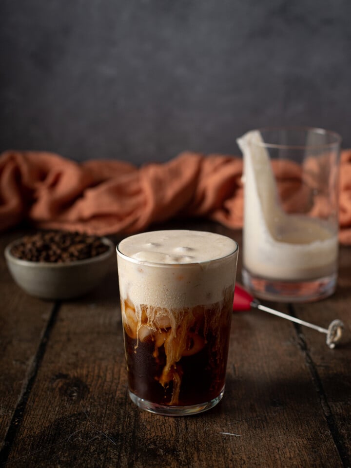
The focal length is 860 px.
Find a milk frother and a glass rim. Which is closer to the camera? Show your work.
Milk frother: pixel (251, 302), depth ≈ 77.4 cm
Glass rim: pixel (177, 264), depth ≈ 57.7 cm
Depths: 57.7 < 77.4
Closer: glass rim
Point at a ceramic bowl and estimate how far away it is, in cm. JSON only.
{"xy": [59, 274], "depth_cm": 77.5}
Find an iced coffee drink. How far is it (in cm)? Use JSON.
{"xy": [177, 318], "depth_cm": 59.3}
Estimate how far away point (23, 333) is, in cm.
73.2
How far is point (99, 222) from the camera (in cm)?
100.8
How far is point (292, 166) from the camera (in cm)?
79.4
